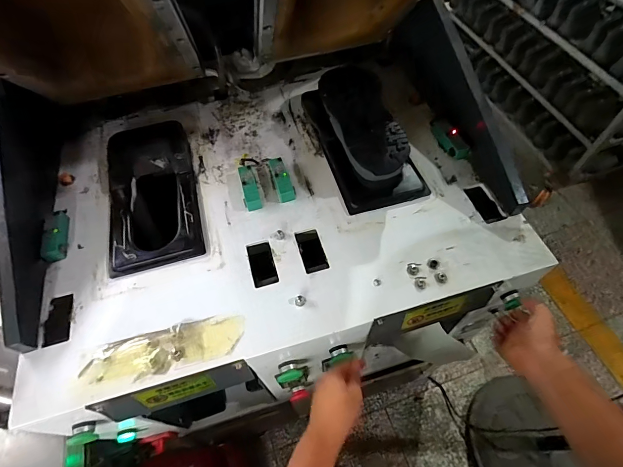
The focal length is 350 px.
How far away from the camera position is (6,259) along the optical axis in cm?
49.8

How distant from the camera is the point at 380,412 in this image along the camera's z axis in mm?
1261

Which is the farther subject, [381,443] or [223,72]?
[381,443]

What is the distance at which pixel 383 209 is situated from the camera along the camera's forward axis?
59.7 cm

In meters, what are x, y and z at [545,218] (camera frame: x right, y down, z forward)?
(1.195, -0.077, 1.793)

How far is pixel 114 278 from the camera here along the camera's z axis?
0.551 meters

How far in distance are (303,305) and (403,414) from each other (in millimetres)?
975

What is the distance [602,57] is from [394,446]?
5.445ft

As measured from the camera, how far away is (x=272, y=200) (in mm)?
622

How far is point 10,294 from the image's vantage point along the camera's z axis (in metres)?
0.488

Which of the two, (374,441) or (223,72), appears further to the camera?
(374,441)

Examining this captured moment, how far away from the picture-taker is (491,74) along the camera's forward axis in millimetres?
2024

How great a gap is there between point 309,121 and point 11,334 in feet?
1.969

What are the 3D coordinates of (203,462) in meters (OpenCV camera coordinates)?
(-0.307, 0.653, 0.999)

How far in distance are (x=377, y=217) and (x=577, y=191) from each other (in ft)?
5.264

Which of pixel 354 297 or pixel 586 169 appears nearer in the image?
pixel 354 297

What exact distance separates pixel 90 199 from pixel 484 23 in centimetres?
225.9

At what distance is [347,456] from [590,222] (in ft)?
5.100

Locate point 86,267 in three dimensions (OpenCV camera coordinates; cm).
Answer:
(-36.2, 5.6, 56.7)

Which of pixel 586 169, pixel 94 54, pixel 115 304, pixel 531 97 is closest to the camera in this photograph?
pixel 115 304

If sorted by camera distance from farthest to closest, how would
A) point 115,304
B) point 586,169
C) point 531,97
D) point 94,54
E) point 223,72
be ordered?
point 531,97 → point 586,169 → point 223,72 → point 94,54 → point 115,304

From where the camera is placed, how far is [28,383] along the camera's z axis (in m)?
0.470

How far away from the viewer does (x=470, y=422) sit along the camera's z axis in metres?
1.195
